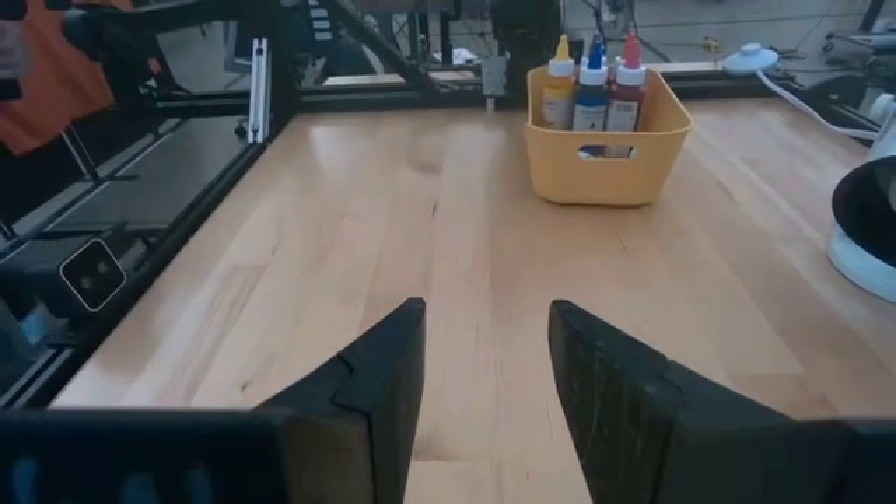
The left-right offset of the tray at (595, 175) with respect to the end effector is 4.8 inches right.
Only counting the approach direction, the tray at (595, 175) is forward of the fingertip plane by 12.3 inches.
